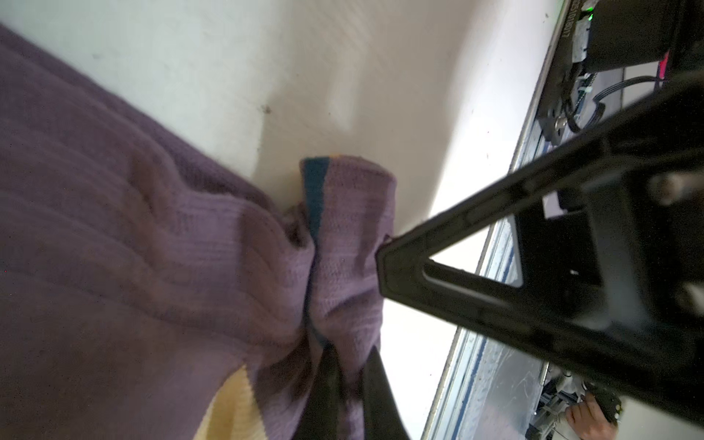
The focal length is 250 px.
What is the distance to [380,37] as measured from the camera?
11.3cm

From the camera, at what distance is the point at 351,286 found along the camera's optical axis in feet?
0.313

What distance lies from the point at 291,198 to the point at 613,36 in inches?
13.42

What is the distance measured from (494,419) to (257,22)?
49.3 cm

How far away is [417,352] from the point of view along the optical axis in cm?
19.1

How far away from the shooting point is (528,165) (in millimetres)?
65

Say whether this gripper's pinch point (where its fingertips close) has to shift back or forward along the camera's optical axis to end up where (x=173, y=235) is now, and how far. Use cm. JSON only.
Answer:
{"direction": "back", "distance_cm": 2.0}

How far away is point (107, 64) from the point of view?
6.1 centimetres

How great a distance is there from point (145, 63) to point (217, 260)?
0.185ft

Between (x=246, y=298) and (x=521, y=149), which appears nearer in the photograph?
(x=246, y=298)

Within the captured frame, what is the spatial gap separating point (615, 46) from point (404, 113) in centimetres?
26.8

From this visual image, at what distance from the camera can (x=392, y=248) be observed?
0.083 meters

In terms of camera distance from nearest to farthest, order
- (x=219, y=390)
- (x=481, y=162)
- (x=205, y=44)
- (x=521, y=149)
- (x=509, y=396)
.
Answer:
(x=205, y=44) → (x=219, y=390) → (x=481, y=162) → (x=521, y=149) → (x=509, y=396)

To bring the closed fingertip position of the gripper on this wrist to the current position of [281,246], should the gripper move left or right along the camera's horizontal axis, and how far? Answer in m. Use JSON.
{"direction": "left", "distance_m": 0.024}

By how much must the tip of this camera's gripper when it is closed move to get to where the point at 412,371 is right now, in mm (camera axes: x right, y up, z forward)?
(49, -60, 98)

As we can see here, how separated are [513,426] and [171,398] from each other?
0.600 metres

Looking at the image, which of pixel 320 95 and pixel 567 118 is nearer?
pixel 320 95

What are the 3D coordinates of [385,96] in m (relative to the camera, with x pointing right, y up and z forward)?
(0.017, 0.057, 0.121)

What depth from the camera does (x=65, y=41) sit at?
0.056m

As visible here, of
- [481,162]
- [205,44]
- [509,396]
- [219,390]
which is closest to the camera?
[205,44]

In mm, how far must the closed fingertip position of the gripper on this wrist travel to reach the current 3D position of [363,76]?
113

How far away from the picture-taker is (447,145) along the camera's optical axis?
0.532 ft

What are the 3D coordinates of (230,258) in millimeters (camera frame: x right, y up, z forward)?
(-43, -13, 87)

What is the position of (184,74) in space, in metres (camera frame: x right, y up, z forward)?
(-0.048, 0.039, 0.071)

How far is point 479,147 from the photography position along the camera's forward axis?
0.190 metres
